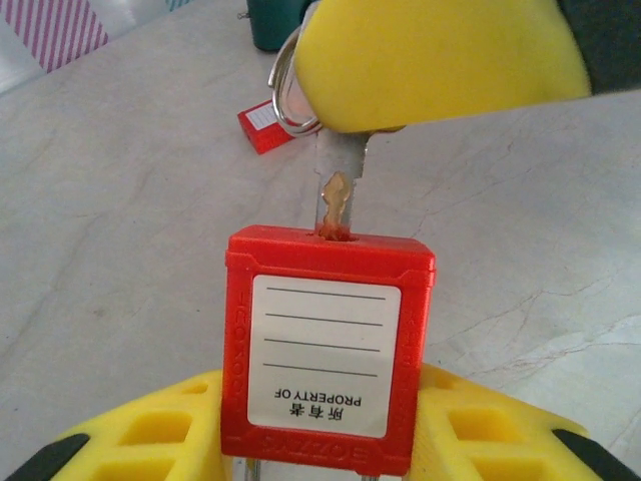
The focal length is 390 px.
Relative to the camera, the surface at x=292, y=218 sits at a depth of 29.1 centimetres.
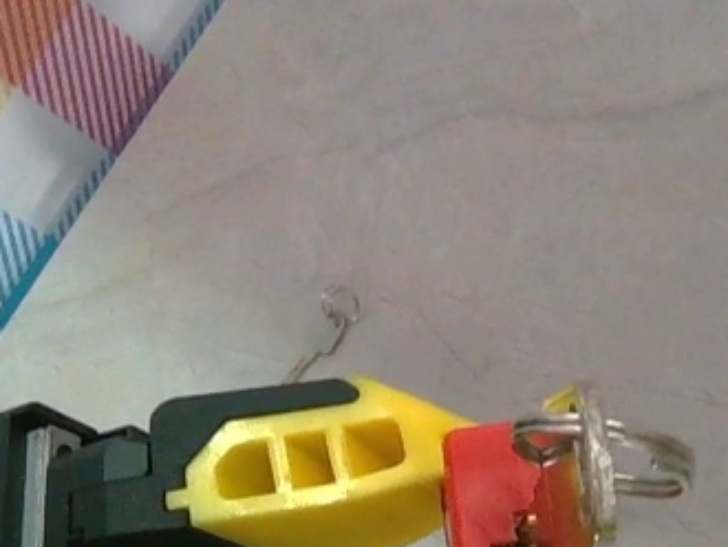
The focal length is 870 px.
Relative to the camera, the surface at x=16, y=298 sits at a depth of 75.1 centimetres.
